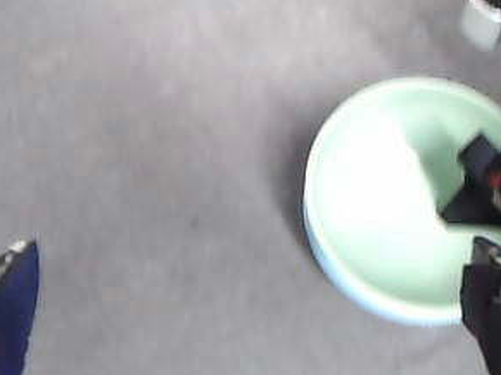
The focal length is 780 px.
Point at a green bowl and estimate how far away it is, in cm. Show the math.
Pixel: (384, 168)
Edges: (397, 80), (440, 324)
Size in pixels = √((440 - 397)² + (324 - 80)²) = 248 px
Actual size ≈ 15.8 cm
Distance = focal length × actual size / size in pixels = 780 × 15.8 / 248 = 49.7 cm
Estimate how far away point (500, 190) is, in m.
0.472
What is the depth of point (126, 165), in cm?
54.0
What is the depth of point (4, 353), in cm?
11.4
